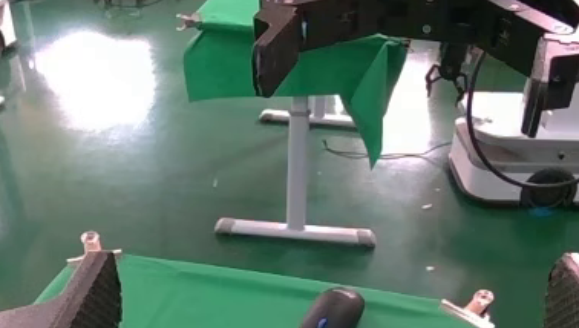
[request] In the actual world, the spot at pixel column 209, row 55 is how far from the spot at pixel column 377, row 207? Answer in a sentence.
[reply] Between the spot at pixel column 209, row 55 and the spot at pixel column 377, row 207, the distance is 1.11 m.
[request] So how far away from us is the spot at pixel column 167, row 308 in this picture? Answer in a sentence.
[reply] As far as I can tell, the spot at pixel column 167, row 308 is 0.86 m from the camera.
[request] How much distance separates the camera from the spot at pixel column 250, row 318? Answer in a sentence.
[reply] The picture puts the spot at pixel column 250, row 318 at a depth of 0.85 m.
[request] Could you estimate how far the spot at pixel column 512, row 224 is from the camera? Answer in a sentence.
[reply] In camera coordinates, the spot at pixel column 512, row 224 has a depth of 2.70 m.
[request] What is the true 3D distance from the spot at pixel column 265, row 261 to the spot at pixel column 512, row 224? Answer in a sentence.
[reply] The actual distance between the spot at pixel column 265, row 261 and the spot at pixel column 512, row 224 is close to 1.03 m.
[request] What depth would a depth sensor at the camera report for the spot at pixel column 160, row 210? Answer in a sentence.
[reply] From the lens, the spot at pixel column 160, row 210 is about 2.77 m away.
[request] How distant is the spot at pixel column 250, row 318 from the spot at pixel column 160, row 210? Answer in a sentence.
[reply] The straight-line distance between the spot at pixel column 160, row 210 and the spot at pixel column 250, row 318 is 1.98 m.
